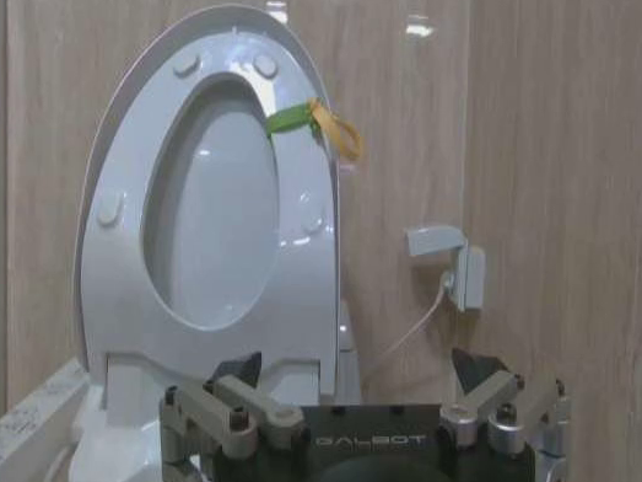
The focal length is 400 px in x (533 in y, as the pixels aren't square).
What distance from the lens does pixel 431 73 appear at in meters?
0.946

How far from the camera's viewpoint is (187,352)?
0.602m

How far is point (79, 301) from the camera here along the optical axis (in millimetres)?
611

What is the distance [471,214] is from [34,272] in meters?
1.044

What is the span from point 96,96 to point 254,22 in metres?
0.508

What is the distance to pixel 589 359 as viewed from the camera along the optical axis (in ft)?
1.500

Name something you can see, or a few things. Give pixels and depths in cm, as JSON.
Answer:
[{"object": "raised lid", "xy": [131, 123], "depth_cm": 65.0}]

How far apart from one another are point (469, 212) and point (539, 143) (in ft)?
1.054

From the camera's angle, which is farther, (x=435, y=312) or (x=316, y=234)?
(x=435, y=312)

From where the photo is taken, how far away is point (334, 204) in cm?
58.9

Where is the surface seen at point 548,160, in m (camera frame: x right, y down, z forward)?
(0.337, -0.089, 0.566)

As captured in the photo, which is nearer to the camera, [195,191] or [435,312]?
[195,191]

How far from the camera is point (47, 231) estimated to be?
98.7 cm

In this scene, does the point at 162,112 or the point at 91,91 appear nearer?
the point at 162,112

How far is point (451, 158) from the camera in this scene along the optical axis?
3.122 ft

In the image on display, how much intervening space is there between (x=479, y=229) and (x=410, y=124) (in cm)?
25.6

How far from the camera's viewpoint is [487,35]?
81.7 cm

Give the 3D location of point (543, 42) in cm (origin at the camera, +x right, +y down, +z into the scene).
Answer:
(34.6, -23.1, 59.3)
